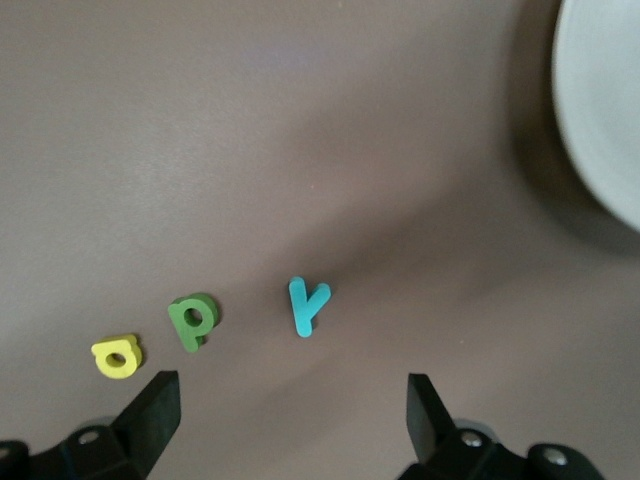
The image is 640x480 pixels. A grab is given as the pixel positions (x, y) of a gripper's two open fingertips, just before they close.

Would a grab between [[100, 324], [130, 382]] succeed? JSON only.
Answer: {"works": true}

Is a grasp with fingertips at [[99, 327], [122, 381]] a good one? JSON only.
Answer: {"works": true}

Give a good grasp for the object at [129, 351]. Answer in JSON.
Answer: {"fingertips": [[84, 356], [159, 349]]}

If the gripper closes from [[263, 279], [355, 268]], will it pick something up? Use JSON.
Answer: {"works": false, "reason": "slips"}

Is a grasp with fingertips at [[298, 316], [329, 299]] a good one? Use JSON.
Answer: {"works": false, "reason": "too_narrow"}

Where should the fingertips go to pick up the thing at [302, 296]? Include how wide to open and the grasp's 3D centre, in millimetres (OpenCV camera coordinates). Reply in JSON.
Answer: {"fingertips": [[259, 298], [358, 308]], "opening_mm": 58, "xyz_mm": [-8, 36, 225]}

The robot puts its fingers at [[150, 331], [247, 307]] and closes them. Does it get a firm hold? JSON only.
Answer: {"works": true}

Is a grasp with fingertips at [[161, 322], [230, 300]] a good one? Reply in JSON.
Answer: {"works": true}

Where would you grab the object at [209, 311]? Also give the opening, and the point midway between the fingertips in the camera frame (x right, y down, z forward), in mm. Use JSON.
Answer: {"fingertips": [[161, 330], [236, 309]], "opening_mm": 48, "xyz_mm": [-73, 46, 228]}

